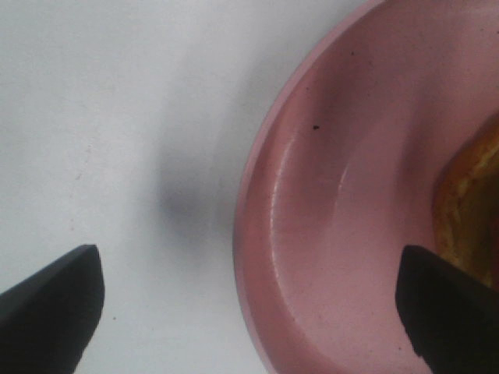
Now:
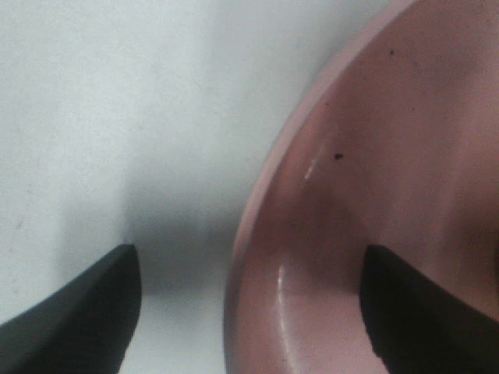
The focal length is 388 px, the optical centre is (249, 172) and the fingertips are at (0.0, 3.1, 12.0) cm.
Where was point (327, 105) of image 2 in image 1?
[305, 88]
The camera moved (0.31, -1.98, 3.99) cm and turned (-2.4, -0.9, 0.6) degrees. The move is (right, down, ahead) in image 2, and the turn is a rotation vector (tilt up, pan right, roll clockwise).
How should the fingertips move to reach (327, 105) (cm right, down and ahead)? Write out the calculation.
In image 1: (305, 88)
Lens distortion: small
With the camera's turn undone = (305, 88) rotated by (2.4, 0.9, -0.6) degrees = (311, 70)
Parallax in y = 70 - 105 = -35 px
Pixels from centre = 70 - 172 = -102 px
Depth = (focal length * move down - pixels from centre * move ahead) / parallax = (388 * (-1.98) - (-102) * 3.99) / (-35) = (-768.24 - (-406.98)) / (-35) = -361.26 / (-35) = 10.3 cm
Right of the camera = (x - centre x) * depth / focal length = (327 - 249) * 10.3 / 388 = 2.1 cm
Down from the camera = (y - centre y) * depth / focal length = (105 - 172) * 10.3 / 388 = -1.8 cm
Offset = (right, down, depth) - fingertips = (2.1, -1.8, 10.3) - (0.0, 3.1, 12.0) = (2.1, -4.9, -1.7) cm
Between the fingers? no
